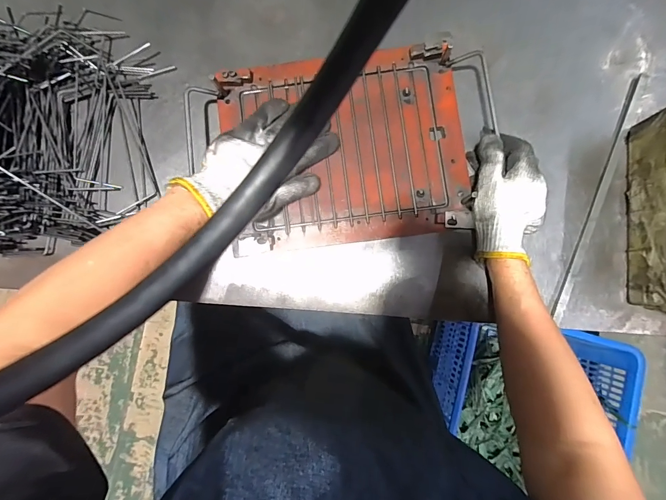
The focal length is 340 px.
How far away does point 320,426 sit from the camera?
0.274m

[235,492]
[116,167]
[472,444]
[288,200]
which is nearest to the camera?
[235,492]

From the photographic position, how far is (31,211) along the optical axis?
0.432 m

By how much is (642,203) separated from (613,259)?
0.071m

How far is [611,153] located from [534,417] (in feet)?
1.122

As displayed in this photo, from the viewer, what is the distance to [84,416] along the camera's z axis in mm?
1105

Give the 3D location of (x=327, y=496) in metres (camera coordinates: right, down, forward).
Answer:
(-0.004, 0.157, 0.215)

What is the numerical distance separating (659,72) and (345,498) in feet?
2.055

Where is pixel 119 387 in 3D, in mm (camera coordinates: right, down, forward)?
(-710, 459, 1130)

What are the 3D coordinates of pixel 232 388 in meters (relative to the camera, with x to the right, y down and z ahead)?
(-0.145, 0.201, 0.491)

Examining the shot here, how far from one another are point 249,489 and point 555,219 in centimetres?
43.8

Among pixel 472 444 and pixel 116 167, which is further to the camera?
pixel 472 444

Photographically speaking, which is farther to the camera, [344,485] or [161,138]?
[161,138]

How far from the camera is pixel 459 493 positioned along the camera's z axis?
24.1cm

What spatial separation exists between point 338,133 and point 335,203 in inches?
3.55

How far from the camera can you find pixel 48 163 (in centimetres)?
43.5

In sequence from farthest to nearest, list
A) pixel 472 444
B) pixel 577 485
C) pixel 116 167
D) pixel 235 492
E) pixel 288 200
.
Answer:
1. pixel 472 444
2. pixel 116 167
3. pixel 288 200
4. pixel 577 485
5. pixel 235 492

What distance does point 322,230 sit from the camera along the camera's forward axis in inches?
16.72

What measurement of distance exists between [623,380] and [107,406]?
1489 mm

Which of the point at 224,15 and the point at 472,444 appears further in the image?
the point at 472,444

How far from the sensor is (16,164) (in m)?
0.430

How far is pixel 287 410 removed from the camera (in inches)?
11.34

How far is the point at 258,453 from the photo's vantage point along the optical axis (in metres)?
0.235
